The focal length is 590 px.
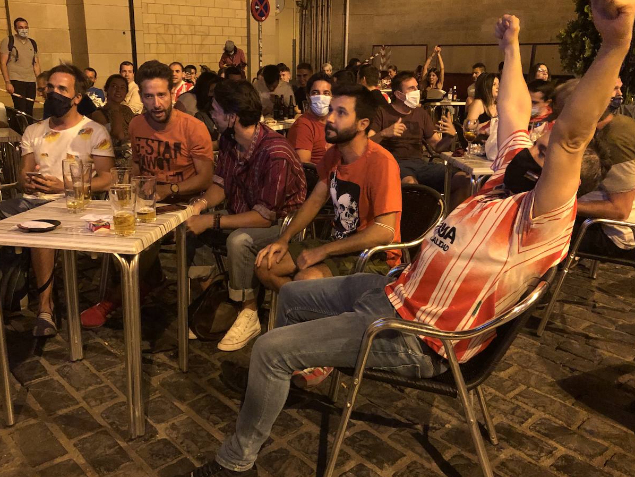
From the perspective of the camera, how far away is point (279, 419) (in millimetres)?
2613

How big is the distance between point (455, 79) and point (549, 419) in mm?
13897

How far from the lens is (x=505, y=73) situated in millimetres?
2334

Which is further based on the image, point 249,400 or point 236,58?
point 236,58

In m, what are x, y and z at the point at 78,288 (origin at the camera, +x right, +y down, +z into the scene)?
(-1.38, 0.29, 3.39)

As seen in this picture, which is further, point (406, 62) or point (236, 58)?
point (406, 62)

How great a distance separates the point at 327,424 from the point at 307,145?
2.59 m

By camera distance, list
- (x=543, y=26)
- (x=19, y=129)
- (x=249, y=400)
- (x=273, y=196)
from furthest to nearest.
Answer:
1. (x=543, y=26)
2. (x=19, y=129)
3. (x=273, y=196)
4. (x=249, y=400)

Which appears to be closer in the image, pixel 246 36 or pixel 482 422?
pixel 482 422

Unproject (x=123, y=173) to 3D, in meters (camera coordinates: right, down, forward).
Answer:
(-0.91, -0.31, 2.77)

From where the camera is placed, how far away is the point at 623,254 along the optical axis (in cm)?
338

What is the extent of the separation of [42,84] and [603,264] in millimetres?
4623

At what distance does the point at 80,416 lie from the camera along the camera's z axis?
257 centimetres

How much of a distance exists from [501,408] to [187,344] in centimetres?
153

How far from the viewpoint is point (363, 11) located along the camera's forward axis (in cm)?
1871

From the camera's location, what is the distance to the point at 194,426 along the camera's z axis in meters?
2.52

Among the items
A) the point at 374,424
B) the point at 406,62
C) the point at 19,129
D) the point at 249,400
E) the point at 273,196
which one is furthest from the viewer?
the point at 406,62

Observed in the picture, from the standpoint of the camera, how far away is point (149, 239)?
7.49ft

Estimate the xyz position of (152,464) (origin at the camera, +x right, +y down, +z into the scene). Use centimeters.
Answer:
(-64, 87, 227)

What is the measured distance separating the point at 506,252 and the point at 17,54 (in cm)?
953

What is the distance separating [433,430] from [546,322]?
1355mm

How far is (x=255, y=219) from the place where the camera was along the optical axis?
3.23 m

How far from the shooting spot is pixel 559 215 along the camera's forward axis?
5.71ft
